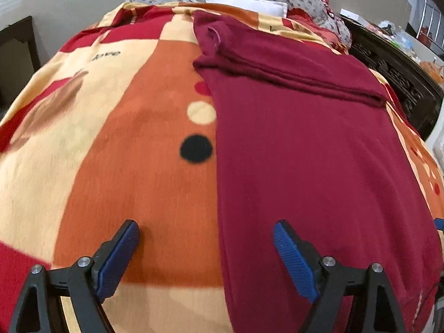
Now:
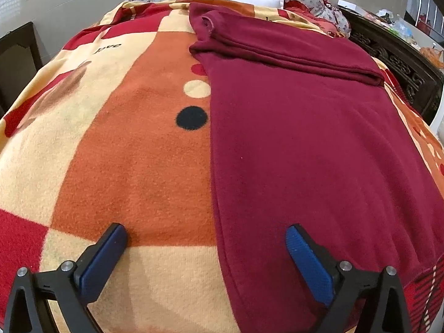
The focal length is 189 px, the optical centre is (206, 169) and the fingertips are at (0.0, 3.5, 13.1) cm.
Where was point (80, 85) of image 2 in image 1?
[76, 101]
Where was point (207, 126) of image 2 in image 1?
[212, 160]
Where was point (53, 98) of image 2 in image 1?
[47, 114]
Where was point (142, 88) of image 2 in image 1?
[143, 110]
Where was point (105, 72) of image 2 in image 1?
[103, 87]
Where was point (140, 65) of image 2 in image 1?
[140, 81]
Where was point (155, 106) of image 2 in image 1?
[157, 132]
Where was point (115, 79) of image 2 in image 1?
[114, 97]
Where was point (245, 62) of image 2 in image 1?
[251, 81]
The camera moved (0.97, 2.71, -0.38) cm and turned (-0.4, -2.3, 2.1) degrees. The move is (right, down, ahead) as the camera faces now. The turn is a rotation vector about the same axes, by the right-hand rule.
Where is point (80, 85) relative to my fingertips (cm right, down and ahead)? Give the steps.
Same point in image 1: (76, 101)
Lens distortion: too large to triangulate
Depth ≈ 16.2 cm
Right of the camera ≈ -14.2 cm
Down from the camera ≈ -9.5 cm
Offset = (right, down, depth) − fingertips = (-14.2, -9.5, 16.2) − (0.0, 3.5, 13.1) = (-14.2, -13.0, 3.1) cm
Between the fingers? no
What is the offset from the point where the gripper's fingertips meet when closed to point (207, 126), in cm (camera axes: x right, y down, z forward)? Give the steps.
Same point in image 1: (212, 160)
Lens distortion: small
Corrected for the turn = (212, 160) rotated by (0.4, 2.3, -2.1) degrees = (219, 158)
Parallax in y = 158 − 126 = 32 px
Pixels from centre = 158 − 169 = -11 px
Depth = (focal length × move down − pixels from centre × move ahead) ÷ parallax = (189 × 2.71 − (-11) × (-0.38)) ÷ 32 = (512.19 − 4.18) ÷ 32 = 508.01 ÷ 32 = 15.9 cm
Right of the camera = (x − centre x) × depth ÷ focal length = (207 − 206) × 15.9 ÷ 189 = 0.1 cm
Down from the camera = (y − centre y) × depth ÷ focal length = (126 − 169) × 15.9 ÷ 189 = -3.6 cm
Offset = (right, down, depth) − fingertips = (0.1, -3.6, 15.9) − (0.0, 3.5, 13.1) = (0.1, -7.1, 2.8) cm
Between the fingers? no
